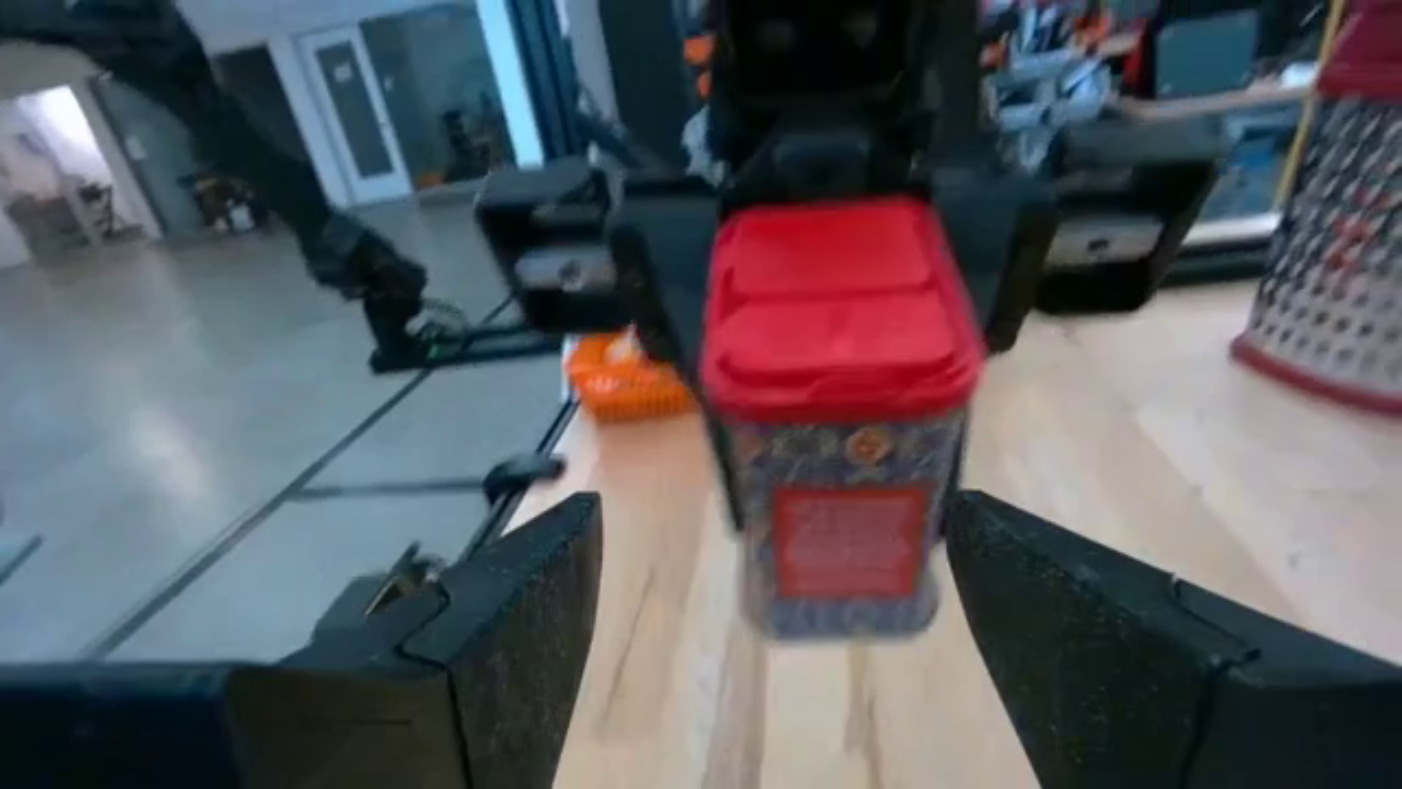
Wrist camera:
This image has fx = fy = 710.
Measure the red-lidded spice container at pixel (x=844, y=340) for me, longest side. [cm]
Somewhere around 9.5 cm.

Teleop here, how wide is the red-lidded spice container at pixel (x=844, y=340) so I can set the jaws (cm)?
4.2 cm wide.

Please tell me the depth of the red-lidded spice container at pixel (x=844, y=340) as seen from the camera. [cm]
I'd say 12.6 cm.

